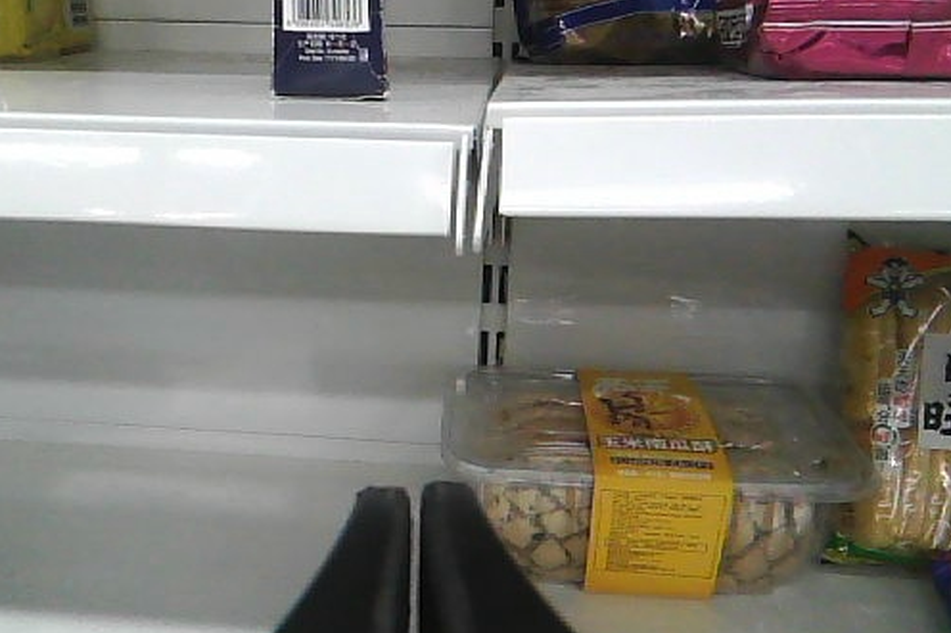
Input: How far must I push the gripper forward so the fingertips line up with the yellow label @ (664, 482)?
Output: About 34.2 cm
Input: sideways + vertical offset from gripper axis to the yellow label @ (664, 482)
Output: 13.9 cm to the right, 19.7 cm down
